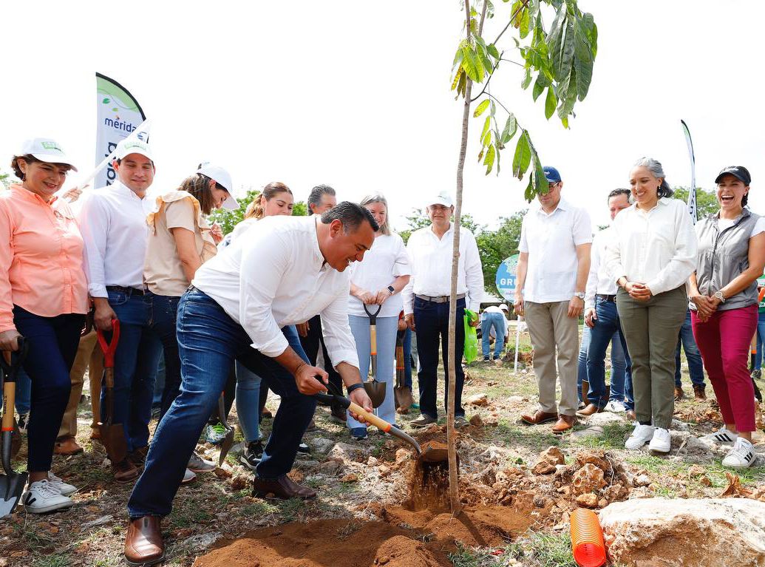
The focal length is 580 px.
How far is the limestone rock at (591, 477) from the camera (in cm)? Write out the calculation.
Edges: (571, 483), (606, 483)
Physical span ≈ 20.7 cm
Span in the image = 606 - 571 = 35 px
Depth = focal length × physical span / span in the image = 580 × 20.7 / 35 = 343.0 cm
